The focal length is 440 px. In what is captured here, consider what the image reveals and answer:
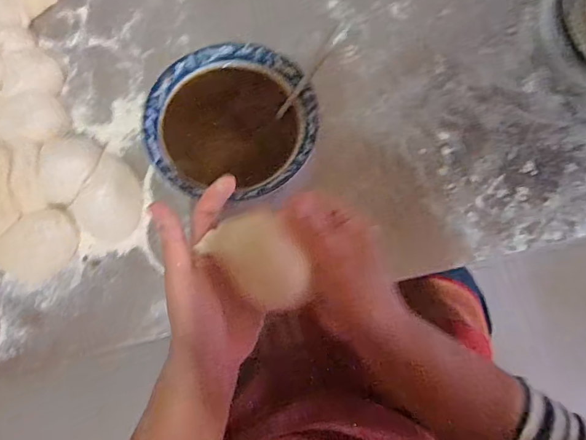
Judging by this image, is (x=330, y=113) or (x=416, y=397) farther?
(x=330, y=113)

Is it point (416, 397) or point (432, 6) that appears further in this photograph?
point (432, 6)

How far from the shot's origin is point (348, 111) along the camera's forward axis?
0.51m

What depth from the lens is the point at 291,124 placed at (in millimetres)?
462

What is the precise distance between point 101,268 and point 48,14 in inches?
13.21

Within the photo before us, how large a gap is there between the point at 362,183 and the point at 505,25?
0.920 feet

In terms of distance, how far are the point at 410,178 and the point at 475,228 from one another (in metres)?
0.08

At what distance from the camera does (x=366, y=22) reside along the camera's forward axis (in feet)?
1.79

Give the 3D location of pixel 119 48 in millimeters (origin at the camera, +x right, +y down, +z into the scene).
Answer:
(-213, -211, 523)

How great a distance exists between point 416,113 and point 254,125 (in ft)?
0.62

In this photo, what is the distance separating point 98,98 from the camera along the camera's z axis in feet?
1.64

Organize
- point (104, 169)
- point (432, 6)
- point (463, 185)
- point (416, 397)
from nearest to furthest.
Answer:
point (416, 397) → point (104, 169) → point (463, 185) → point (432, 6)

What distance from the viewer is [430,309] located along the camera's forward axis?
0.62 meters

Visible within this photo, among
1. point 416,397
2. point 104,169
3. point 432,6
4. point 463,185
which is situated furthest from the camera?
point 432,6

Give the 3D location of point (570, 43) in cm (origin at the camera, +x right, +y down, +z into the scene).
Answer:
(31.6, -20.3, 54.8)

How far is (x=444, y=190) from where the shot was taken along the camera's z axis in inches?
19.23

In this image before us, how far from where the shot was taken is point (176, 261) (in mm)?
288

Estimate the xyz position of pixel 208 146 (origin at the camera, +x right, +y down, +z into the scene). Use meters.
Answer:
(-0.089, -0.077, 0.456)

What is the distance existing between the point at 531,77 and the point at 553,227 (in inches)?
7.03

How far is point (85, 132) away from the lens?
47.9 centimetres

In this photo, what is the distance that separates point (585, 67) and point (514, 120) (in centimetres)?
10.5

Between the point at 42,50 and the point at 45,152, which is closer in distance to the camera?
the point at 45,152

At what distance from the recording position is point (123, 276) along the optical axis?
0.45 meters
